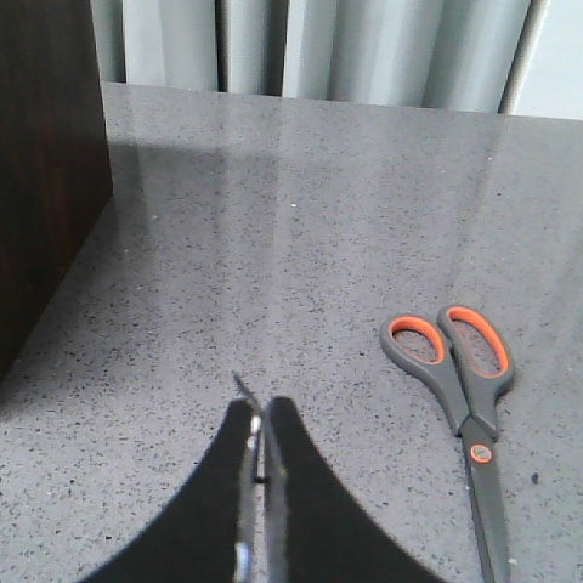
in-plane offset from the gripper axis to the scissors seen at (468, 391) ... 12 centimetres to the right / 11 centimetres down
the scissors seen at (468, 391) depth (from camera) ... 35 centimetres
